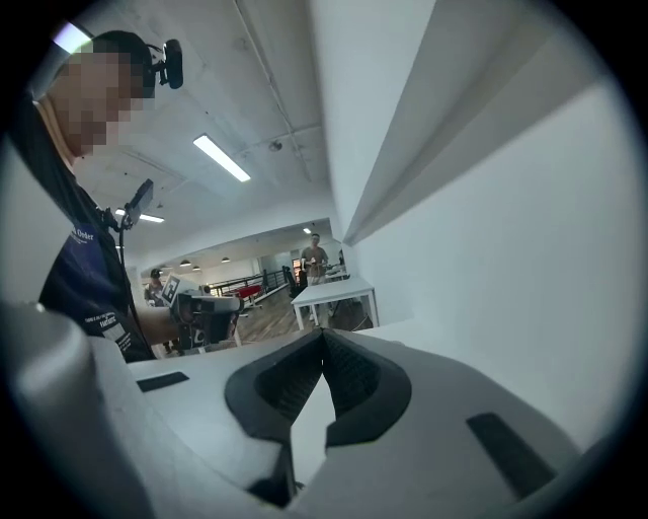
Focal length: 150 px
<question>Along the viewing direction, how far away is point (278, 148)? Roughly is fine. Spell it out.</question>
<answer>One hundred ninety-six centimetres</answer>
<question>Quick check: how far is point (382, 314) from point (278, 148)? Roughly is fine. Spell it out.</question>
<answer>Two hundred sixty-four centimetres</answer>
<question>Does point (233, 164) or point (236, 203) sit farther from the camera?</question>
<answer>Point (236, 203)</answer>
<question>How far apart are point (236, 203) and point (233, 164) in real space, point to point? Roughly is fine. Spell it out.</question>
<answer>Two hundred three centimetres</answer>
<question>Point (245, 191) closer than 200 centimetres to the lens? (Y/N)</question>
<answer>N</answer>
<question>How far away from the viewer does point (223, 209) sit? Roughly is fine. Spell it out.</question>
<answer>Three hundred seventy-nine centimetres</answer>
